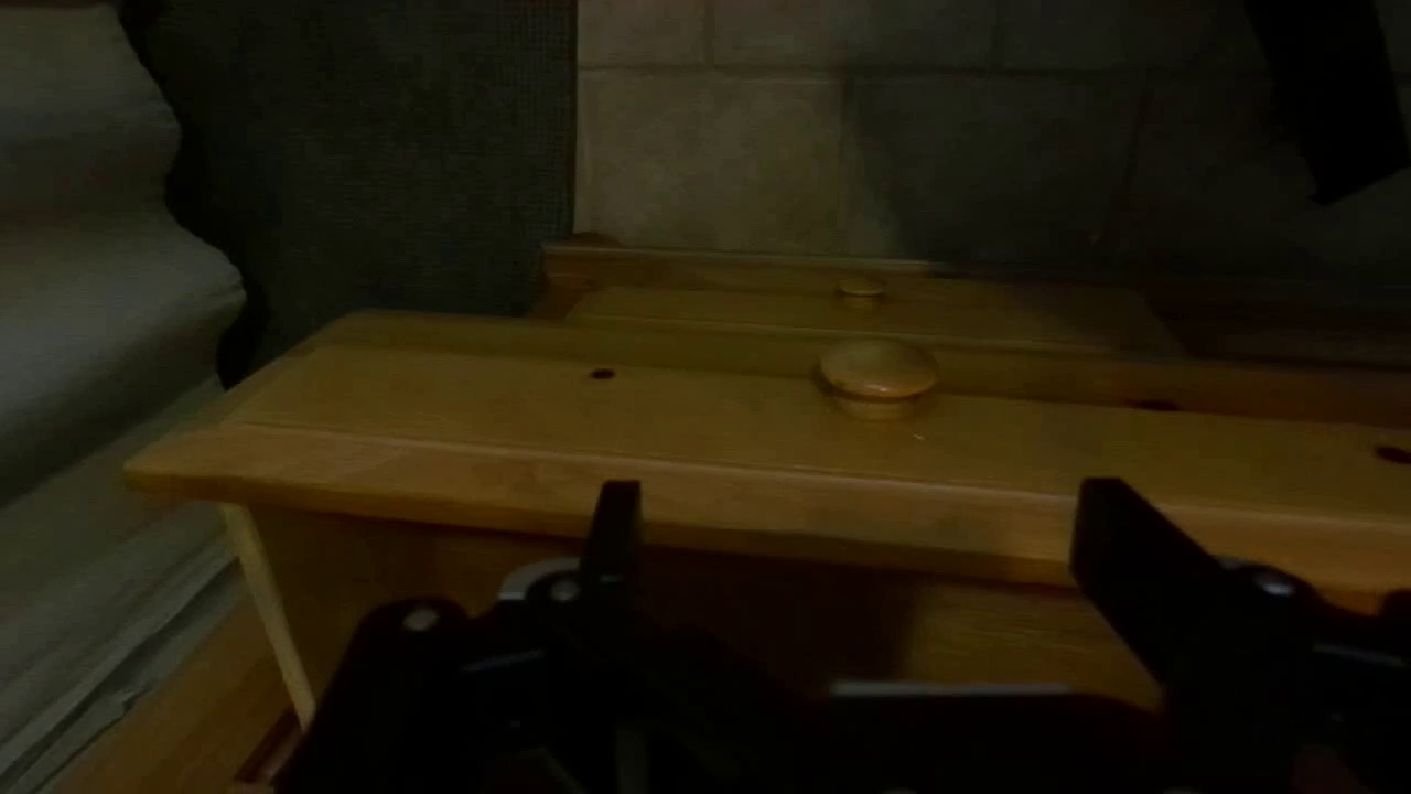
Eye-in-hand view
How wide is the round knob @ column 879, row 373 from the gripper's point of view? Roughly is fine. roughly 4 centimetres
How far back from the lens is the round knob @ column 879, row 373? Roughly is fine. roughly 29 centimetres
